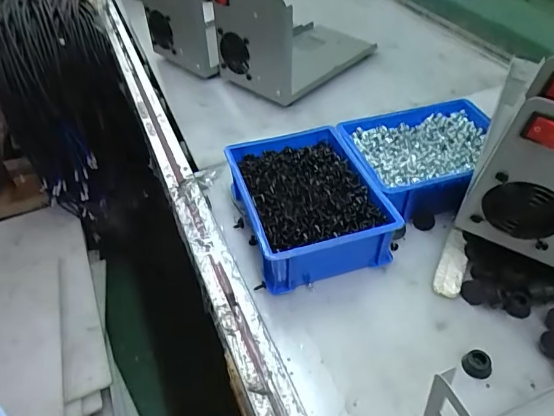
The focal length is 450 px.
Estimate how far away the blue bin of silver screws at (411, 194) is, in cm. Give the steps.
Opposite edges: (349, 148), (490, 119)
True size ≈ 18.3 cm
Size in pixels = √((490 - 349)² + (148 - 119)²) = 144 px
Distance from the camera = focal length × true size / size in pixels = 450 × 18.3 / 144 = 57.2 cm
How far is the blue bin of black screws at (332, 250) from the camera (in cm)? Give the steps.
Opposite edges: (261, 256), (403, 218)
True size ≈ 17.2 cm
Size in pixels = √((403 - 261)² + (256 - 218)²) = 147 px
Distance from the camera = focal length × true size / size in pixels = 450 × 17.2 / 147 = 52.7 cm
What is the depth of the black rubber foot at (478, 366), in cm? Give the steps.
Opposite edges: (461, 364), (492, 364)
True size ≈ 2.7 cm
Size in pixels = 492 - 461 = 31 px
Distance from the camera = focal length × true size / size in pixels = 450 × 2.7 / 31 = 39.2 cm
